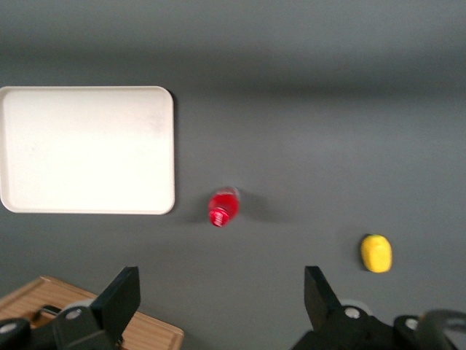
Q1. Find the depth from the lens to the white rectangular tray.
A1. about 59 centimetres

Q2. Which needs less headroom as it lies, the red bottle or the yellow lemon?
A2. the yellow lemon

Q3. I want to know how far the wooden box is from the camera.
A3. about 57 centimetres

